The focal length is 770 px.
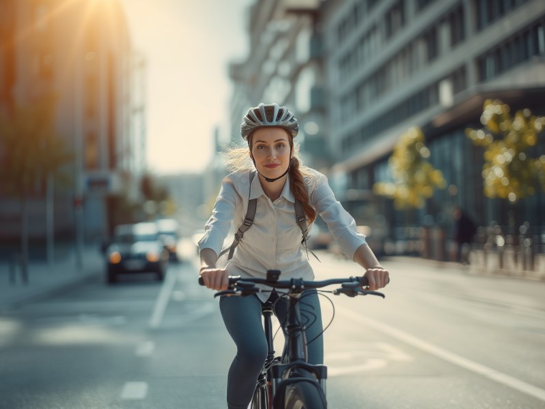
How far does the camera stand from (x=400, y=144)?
38.5 meters

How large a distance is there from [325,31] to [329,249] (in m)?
30.3

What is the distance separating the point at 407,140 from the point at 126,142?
1836 inches

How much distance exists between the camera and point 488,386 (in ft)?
20.5

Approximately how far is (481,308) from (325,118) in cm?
5784

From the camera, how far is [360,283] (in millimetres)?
3539

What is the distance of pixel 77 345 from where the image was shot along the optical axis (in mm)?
9143

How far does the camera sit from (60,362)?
7826mm

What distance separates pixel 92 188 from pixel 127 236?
1577 cm

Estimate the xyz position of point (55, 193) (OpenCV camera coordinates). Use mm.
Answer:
(-9696, -472, 34196)

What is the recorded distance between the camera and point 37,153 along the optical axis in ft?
81.9

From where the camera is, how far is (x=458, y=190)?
38.1 m

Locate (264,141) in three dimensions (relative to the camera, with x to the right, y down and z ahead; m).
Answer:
(-0.04, -0.32, 3.90)

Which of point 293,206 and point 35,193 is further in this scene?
point 35,193

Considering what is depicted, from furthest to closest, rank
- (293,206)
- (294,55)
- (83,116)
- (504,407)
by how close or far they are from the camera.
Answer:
(294,55) > (83,116) > (504,407) > (293,206)

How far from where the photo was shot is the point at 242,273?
13.3 feet

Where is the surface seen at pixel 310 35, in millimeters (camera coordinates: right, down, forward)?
(3491, -15628, 70622)

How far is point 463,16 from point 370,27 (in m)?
17.4

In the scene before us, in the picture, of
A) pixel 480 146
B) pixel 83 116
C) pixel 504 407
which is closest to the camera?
pixel 504 407

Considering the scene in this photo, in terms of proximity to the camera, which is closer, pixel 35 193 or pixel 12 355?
pixel 12 355

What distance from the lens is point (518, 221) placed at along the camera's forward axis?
30491 millimetres

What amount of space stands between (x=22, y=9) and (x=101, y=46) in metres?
10.8

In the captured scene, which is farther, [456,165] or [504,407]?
[456,165]
